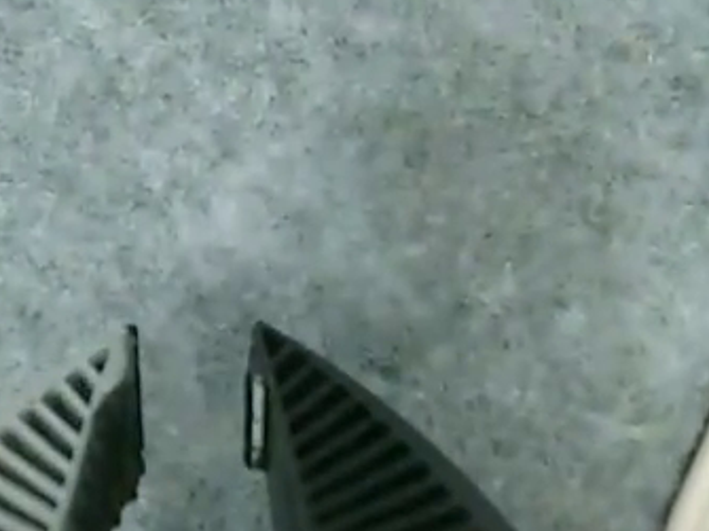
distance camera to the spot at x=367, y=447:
11cm.
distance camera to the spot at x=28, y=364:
14cm.
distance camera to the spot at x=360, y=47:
16cm.
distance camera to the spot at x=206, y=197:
15cm.
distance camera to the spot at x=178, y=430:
15cm.
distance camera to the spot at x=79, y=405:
11cm.
